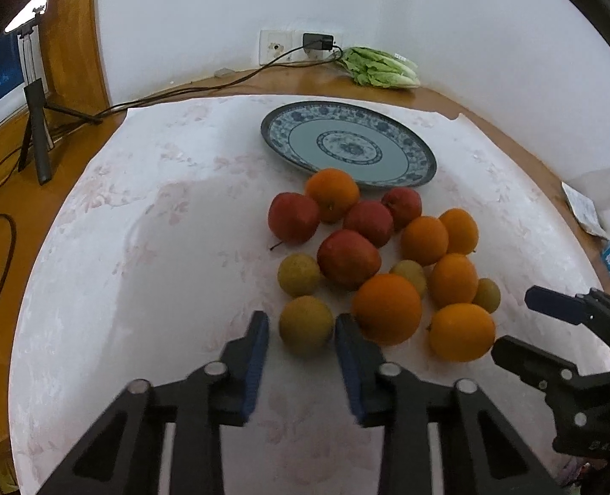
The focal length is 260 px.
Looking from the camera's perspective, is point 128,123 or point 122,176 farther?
point 128,123

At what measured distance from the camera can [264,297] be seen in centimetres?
13.7

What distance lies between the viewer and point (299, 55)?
51.6 centimetres

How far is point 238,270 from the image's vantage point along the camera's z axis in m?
0.146

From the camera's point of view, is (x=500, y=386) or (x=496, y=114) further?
(x=496, y=114)

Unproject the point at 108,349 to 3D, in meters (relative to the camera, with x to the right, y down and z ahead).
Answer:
(-0.105, 0.054, 0.103)

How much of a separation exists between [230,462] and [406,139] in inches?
12.53

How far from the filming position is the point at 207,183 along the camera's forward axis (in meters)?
0.192

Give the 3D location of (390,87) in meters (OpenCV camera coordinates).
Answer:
(0.186, -0.347, 0.465)

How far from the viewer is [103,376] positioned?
9.3 centimetres

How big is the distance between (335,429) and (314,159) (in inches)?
7.96

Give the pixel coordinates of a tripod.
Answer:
(34, 133)

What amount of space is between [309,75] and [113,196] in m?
0.452

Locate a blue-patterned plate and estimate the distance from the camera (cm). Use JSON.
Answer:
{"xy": [285, 133], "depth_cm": 24.2}

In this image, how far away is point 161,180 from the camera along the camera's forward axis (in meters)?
0.189

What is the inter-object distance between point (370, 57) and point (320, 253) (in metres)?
0.547

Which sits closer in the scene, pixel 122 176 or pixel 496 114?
pixel 122 176

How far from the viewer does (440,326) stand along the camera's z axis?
0.115 meters

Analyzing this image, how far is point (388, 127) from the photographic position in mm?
275
